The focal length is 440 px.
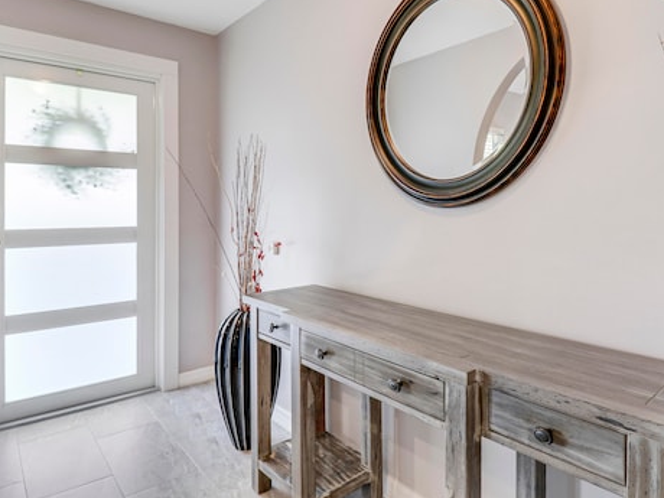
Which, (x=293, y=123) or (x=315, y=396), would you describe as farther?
(x=293, y=123)

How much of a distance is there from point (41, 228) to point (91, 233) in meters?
0.24

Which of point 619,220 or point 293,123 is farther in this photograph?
point 293,123

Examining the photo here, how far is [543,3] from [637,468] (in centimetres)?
118

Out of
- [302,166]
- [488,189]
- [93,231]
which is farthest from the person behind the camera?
[93,231]

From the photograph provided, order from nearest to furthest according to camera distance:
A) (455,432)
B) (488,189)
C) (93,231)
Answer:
(455,432) → (488,189) → (93,231)

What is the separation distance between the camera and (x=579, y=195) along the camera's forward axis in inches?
46.3

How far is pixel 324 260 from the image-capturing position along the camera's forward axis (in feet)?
7.01

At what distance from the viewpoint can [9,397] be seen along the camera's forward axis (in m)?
2.59

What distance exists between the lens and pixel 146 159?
9.34ft

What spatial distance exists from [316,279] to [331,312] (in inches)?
24.7

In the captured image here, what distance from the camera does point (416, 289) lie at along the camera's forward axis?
1.67 metres

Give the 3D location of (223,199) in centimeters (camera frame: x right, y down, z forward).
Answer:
(-72, -33, 302)

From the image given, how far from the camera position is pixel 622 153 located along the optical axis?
3.56 ft

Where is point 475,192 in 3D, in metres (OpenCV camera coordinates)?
(0.47, -0.18, 1.40)

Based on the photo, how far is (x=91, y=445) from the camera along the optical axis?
7.69 ft

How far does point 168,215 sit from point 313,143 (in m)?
1.23

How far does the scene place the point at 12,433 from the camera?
98.2 inches

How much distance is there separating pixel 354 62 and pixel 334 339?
1197 millimetres

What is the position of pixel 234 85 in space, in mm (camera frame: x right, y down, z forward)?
(-609, -1037, 2839)

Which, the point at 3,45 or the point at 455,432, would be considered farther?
the point at 3,45

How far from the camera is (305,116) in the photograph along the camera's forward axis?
2199mm

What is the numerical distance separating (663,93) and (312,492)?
1609 mm
